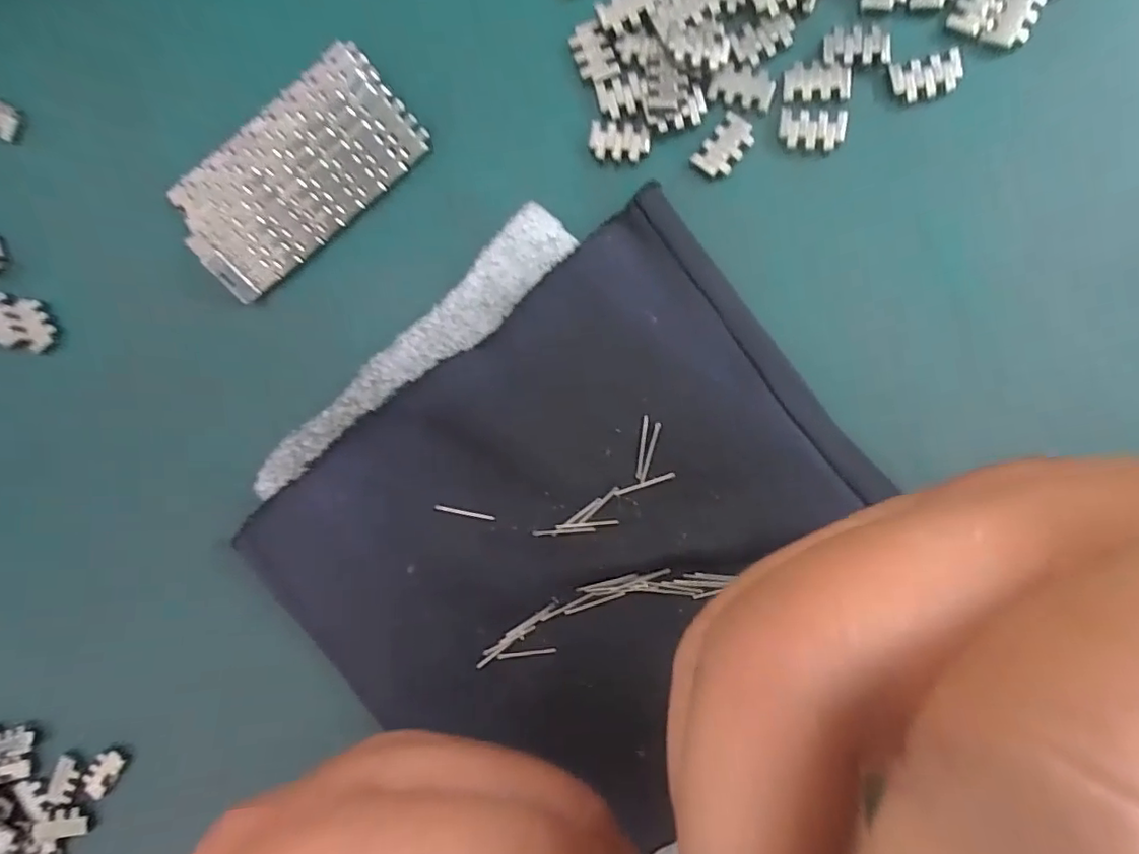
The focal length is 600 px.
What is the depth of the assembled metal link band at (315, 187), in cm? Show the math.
Endpoints: (199, 260), (392, 92)
Actual size: about 8.9 cm
Size in pixels = sqrt((392 - 199)^2 + (260 - 92)^2) = 256 px
Distance = focal length * actual size / size in pixels = 600 * 8.9 / 256 = 20.9 cm
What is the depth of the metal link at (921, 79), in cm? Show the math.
Endpoints: (890, 87), (963, 68)
Actual size: about 2.3 cm
Size in pixels = sqrt((963 - 890)^2 + (87 - 68)^2) = 75 px
Distance = focal length * actual size / size in pixels = 600 * 2.3 / 75 = 18.4 cm
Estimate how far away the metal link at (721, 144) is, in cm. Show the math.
Endpoints: (747, 120), (702, 174)
Actual size: about 2.3 cm
Size in pixels = sqrt((747 - 702)^2 + (174 - 120)^2) = 70 px
Distance = focal length * actual size / size in pixels = 600 * 2.3 / 70 = 19.7 cm
